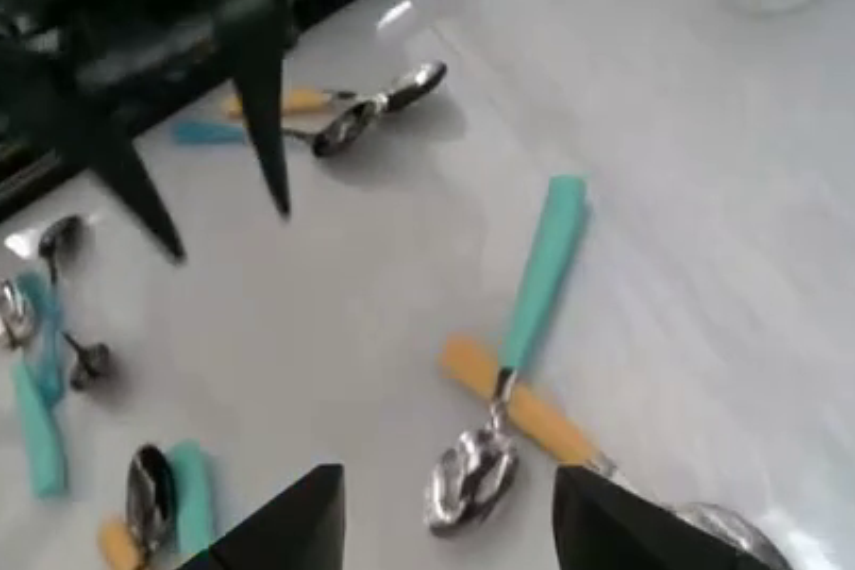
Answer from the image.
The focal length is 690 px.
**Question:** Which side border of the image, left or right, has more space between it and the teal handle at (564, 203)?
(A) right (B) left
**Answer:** B

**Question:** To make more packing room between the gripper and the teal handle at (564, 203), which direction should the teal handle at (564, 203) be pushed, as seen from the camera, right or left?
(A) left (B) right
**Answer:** B

